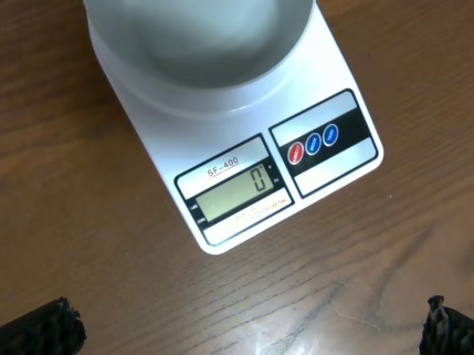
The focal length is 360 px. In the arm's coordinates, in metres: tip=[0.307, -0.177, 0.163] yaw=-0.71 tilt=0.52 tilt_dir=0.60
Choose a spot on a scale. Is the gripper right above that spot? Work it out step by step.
Scale: at (260, 143)
Going straight down, the gripper lands at: (219, 254)
Gap right in the picture: about 0.025 m
Gap up in the picture: about 0.078 m
Picture right, in the arm's axes = (cos(yaw), sin(yaw)) = (cos(-0.71), sin(-0.71)) = (0.758, -0.652)
Picture up, in the arm's axes = (-sin(yaw), cos(yaw)) = (0.652, 0.758)
Move = gap right * picture right + gap up * picture up = 0.025 * (0.758, -0.652) + 0.078 * (0.652, 0.758) = (0.070, 0.043) m
New position = tip + move = (0.307, -0.177) + (0.070, 0.043) = (0.377, -0.134) m
Length of the move = sqrt(0.070^2 + 0.043^2) = 0.082 m
Lined up (within 0.02 m)? 0.082 >= 0.02, so no
